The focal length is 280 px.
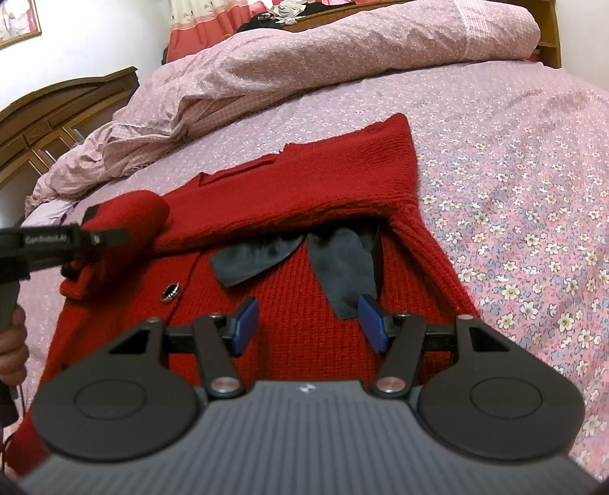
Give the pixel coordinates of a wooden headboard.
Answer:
[57, 110]

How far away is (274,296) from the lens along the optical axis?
18.4 cm

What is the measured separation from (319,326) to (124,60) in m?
2.550

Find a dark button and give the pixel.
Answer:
[170,292]

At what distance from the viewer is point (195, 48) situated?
205.1 cm

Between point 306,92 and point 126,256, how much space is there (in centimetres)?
58.3

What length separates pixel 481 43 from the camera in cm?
48.4

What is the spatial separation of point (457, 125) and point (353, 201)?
20.9cm

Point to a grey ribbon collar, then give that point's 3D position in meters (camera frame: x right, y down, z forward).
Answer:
(339, 267), at (0.020, 0.021, 0.181)

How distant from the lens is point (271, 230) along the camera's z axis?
225mm

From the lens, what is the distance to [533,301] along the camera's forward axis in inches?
4.76

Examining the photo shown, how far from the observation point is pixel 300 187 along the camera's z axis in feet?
0.840

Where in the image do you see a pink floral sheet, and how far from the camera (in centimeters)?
(514,190), 18.7 centimeters

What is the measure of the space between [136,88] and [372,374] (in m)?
2.421

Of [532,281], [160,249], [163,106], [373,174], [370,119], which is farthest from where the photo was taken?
[163,106]

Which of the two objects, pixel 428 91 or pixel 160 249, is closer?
pixel 160 249

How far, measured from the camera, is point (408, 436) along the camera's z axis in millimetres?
39

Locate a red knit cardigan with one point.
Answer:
(305, 183)

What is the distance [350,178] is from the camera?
234mm

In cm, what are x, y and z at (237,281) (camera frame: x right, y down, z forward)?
(-5.1, 3.4, 19.6)

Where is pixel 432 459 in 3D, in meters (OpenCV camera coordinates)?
(0.021, 0.038, 0.033)

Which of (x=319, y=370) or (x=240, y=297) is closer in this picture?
(x=319, y=370)
